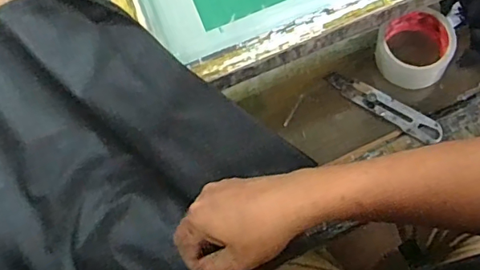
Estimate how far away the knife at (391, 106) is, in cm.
61.2
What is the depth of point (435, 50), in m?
0.59
